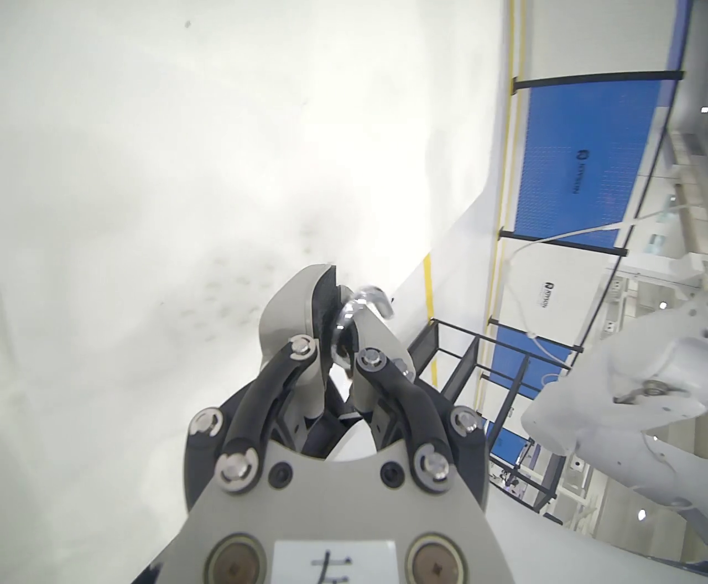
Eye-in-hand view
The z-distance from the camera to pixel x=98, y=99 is 3.8 inches.
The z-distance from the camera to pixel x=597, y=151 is 81.4 inches.
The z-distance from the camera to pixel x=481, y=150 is 16.5 inches.
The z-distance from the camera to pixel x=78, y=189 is 4.0 inches.
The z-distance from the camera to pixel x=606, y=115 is 74.3 inches.
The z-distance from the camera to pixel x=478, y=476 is 2.5 inches.
